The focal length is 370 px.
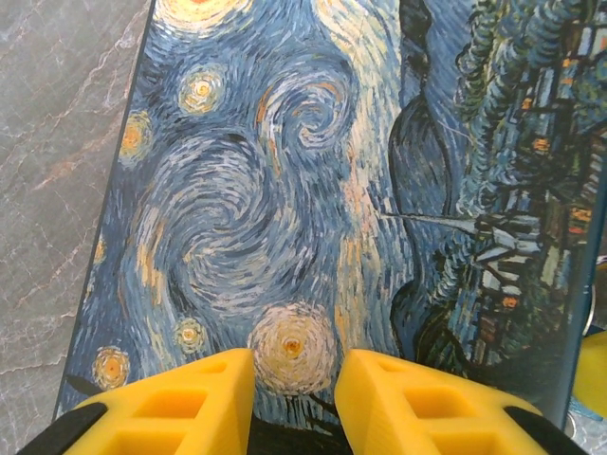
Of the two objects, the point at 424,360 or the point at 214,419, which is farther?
the point at 424,360

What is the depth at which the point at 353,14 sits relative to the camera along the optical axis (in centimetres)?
9.8

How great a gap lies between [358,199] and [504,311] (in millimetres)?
41

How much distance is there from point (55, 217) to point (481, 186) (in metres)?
0.205

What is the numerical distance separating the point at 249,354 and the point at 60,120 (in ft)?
0.612

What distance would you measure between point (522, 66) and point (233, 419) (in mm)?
98

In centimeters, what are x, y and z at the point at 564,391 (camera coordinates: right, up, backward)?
(5.3, -3.3, -7.4)

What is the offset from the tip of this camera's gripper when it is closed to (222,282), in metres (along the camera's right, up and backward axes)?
(-0.022, 0.020, -0.006)

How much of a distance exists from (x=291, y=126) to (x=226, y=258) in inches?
1.55

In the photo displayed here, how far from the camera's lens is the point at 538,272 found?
77mm

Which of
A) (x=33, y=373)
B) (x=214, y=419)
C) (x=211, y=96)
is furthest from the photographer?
(x=33, y=373)

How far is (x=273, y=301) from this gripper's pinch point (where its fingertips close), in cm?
1.8

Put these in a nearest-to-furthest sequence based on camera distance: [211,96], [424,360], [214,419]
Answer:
[214,419], [424,360], [211,96]

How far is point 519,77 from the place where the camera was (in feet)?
0.276

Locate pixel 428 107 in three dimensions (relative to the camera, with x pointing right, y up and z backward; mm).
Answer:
(31, 29, -90)

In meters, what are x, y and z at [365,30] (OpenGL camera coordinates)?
(0.017, 0.051, -0.096)

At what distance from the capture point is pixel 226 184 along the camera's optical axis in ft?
0.337

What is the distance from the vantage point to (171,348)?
0.101 metres

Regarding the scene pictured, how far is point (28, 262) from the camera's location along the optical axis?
201mm

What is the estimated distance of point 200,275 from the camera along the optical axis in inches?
4.00

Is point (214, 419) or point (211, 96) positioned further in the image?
point (211, 96)

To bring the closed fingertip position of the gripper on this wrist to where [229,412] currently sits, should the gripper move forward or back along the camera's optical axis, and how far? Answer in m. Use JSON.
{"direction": "back", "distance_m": 0.026}

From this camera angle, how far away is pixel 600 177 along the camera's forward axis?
0.076 meters

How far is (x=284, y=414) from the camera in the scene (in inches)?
3.58

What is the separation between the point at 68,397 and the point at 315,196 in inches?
3.63

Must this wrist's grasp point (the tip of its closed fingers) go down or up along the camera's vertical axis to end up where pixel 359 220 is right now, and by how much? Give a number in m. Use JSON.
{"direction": "up", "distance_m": 0.037}
